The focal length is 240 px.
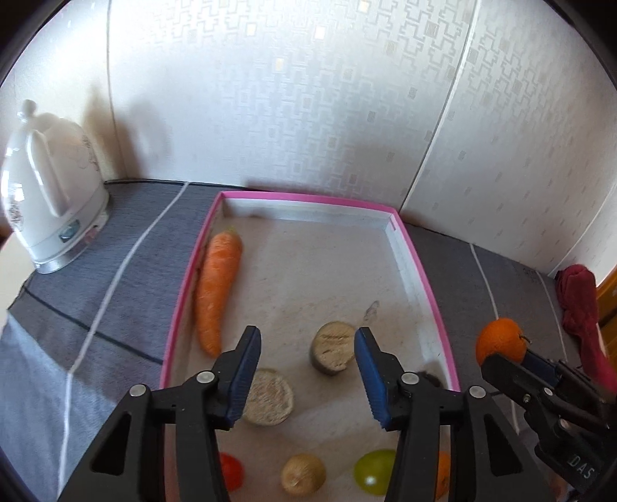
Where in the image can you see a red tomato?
(231, 469)

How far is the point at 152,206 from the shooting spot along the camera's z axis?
23.3cm

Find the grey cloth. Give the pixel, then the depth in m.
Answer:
(127, 270), 0.173 m

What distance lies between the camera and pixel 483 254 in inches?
10.76

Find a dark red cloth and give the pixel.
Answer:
(582,305)

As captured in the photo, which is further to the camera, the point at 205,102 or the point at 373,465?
the point at 205,102

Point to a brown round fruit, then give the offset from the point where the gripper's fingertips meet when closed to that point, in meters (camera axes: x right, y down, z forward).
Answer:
(303,473), offset (-0.002, 0.076, -0.037)

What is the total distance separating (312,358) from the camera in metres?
0.15

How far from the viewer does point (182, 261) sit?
0.19m

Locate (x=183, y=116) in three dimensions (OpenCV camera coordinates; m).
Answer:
(-0.137, -0.169, 0.196)

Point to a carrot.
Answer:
(216, 290)

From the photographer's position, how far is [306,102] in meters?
0.18

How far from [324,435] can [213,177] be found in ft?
0.94

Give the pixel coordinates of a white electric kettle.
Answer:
(50, 193)

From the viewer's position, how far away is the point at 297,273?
0.20 metres

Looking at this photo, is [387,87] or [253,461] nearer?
[253,461]

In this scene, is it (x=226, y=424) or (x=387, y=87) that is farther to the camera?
(x=387, y=87)

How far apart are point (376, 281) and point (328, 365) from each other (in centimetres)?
10.2

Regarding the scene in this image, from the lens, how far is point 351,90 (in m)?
0.17

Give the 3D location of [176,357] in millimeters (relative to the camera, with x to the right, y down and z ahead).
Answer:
(-82, 55, 125)

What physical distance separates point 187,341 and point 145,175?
0.26 meters

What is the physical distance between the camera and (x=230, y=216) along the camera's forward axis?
23.1cm

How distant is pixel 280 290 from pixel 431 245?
7.48 inches
